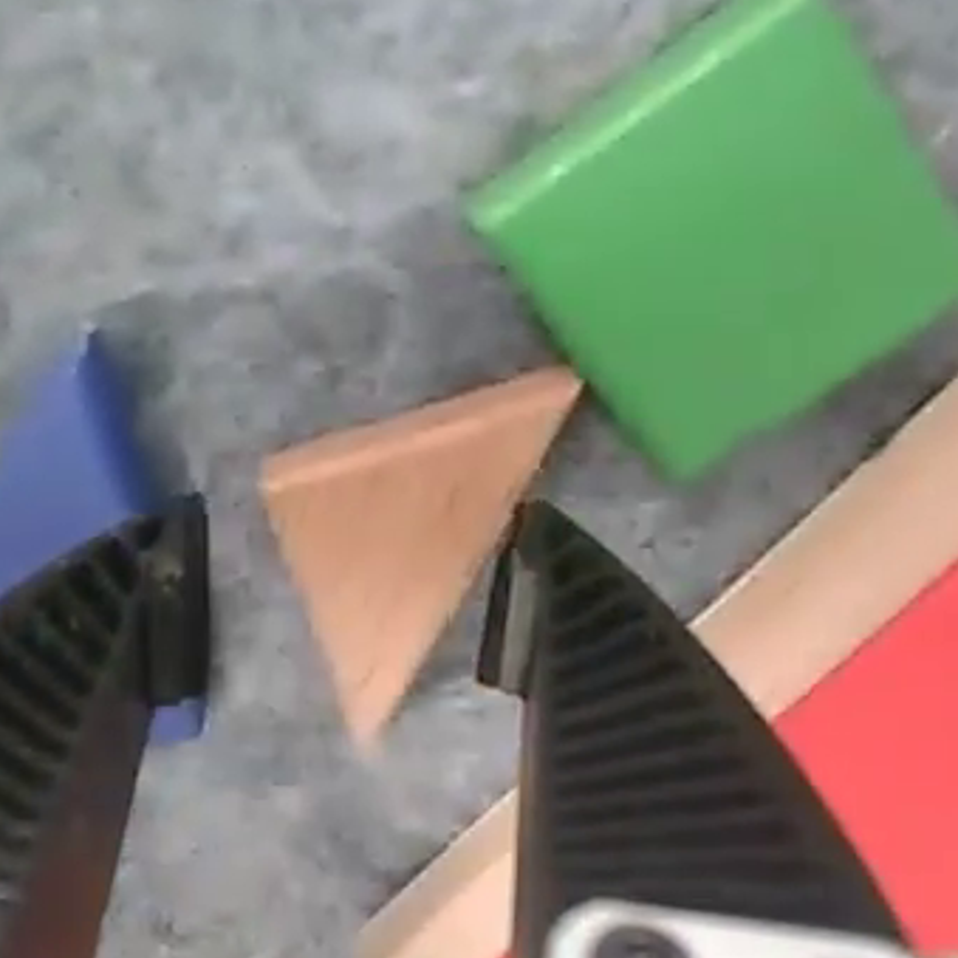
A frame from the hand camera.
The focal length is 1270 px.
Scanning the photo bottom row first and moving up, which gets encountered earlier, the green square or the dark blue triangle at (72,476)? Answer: the dark blue triangle
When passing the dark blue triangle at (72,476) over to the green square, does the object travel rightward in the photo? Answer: yes
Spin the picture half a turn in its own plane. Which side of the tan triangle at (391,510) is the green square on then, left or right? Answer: left
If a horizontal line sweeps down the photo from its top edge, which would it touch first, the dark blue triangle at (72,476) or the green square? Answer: the green square
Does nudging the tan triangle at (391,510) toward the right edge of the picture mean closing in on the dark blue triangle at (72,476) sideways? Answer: no
